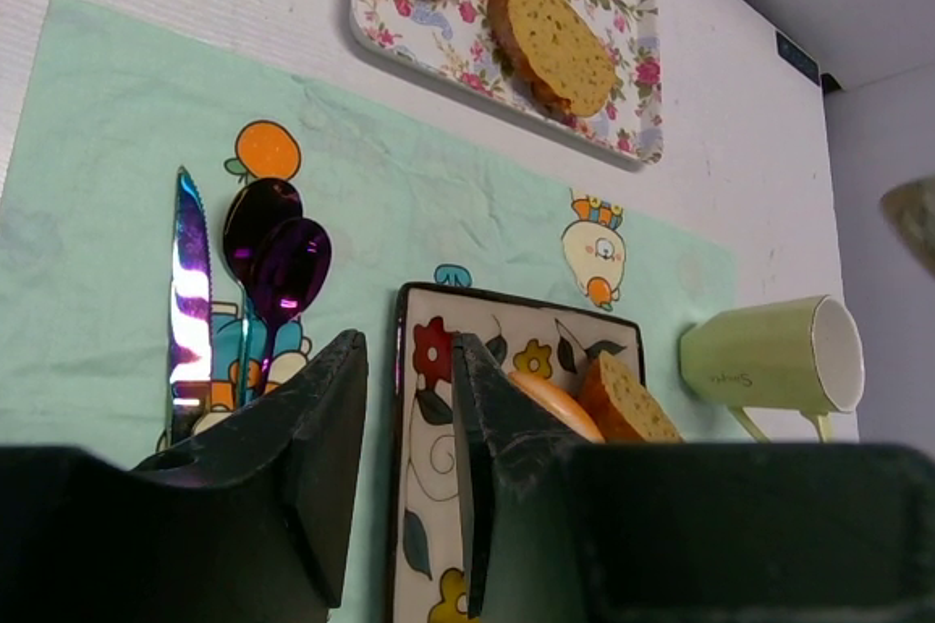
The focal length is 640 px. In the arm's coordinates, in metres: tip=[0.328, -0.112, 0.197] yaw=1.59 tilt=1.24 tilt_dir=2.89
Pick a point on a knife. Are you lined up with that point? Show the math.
Knife: at (190, 285)
Going straight down, the gripper lands at: (179, 392)
Error right in the image ~ 0.000 m
Error up in the image ~ 0.050 m
Image right, in the arm's axes = (cos(yaw), sin(yaw)) = (cos(1.59), sin(1.59)) = (-0.019, 1.000)
Image up, in the arm's axes = (-sin(yaw), cos(yaw)) = (-1.000, -0.019)
Move = error right * image right + error up * image up = 0.000 * (-0.019, 1.000) + 0.050 * (-1.000, -0.019) = (-0.050, -0.001) m
New position = tip + move = (0.328, -0.112) + (-0.050, -0.001) = (0.278, -0.113) m
Distance to move = sqrt((-0.050)**2 + (-0.001)**2) = 0.050 m
Lined up (within 0.02 m)? 0.050 >= 0.02, so no
